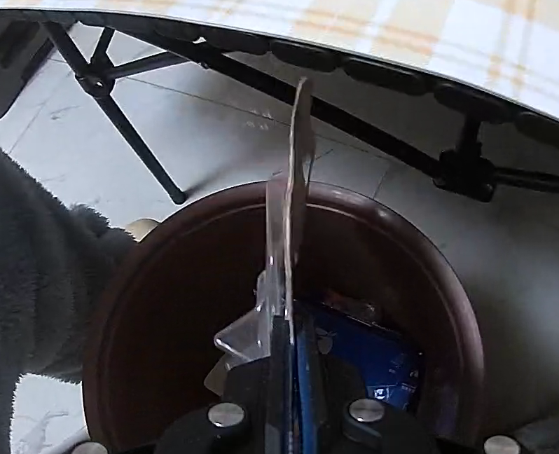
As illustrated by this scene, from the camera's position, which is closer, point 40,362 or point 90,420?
point 90,420

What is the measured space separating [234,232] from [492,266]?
0.421m

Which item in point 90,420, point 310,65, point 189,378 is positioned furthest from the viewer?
point 189,378

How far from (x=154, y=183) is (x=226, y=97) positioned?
0.211 meters

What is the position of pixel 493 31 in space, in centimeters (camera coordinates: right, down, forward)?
(7.2, -6.6, 12.2)

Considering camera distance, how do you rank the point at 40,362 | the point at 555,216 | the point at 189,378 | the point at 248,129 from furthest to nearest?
the point at 248,129, the point at 555,216, the point at 189,378, the point at 40,362

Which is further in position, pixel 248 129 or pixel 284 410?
pixel 248 129

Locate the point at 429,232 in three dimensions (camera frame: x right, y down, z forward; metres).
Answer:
(0.219, 0.009, 0.605)

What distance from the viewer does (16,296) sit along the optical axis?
0.246 metres

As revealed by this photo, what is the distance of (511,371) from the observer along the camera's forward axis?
0.503m

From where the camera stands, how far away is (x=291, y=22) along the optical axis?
14.0 cm

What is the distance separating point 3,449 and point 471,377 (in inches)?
11.17

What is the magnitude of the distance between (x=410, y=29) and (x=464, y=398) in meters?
0.195

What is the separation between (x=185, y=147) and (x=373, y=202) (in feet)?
1.789

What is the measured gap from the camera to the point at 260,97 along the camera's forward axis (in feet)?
2.514

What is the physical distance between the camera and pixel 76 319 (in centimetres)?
31.4

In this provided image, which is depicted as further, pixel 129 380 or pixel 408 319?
pixel 408 319

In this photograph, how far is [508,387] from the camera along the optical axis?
495 millimetres

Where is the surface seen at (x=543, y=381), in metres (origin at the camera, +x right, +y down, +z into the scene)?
(0.361, 0.213, 0.485)

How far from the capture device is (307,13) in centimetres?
14.0

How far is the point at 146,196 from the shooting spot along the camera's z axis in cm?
72.7

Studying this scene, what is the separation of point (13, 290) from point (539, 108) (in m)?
0.297

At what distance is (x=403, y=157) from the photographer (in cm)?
31.9
